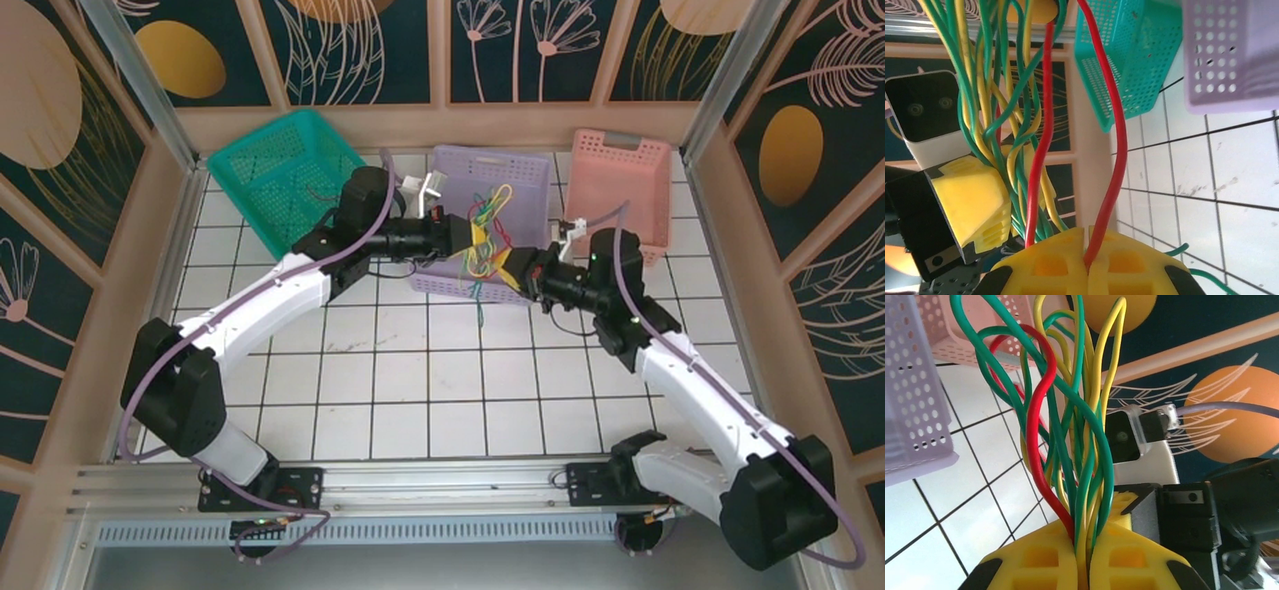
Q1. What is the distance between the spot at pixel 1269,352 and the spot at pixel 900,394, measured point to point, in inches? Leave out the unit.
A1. 25.6

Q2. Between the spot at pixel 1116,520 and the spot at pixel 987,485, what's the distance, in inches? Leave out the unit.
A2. 12.7

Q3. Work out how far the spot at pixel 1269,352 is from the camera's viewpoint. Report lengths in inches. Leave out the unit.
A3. 19.6

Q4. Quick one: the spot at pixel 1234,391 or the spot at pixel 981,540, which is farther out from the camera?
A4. spot at pixel 1234,391

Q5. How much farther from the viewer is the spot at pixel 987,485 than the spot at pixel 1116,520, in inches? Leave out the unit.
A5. 10.7

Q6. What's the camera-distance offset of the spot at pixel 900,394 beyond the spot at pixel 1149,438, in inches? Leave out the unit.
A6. 3.5

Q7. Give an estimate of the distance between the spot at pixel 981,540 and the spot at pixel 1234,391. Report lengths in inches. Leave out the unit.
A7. 23.3

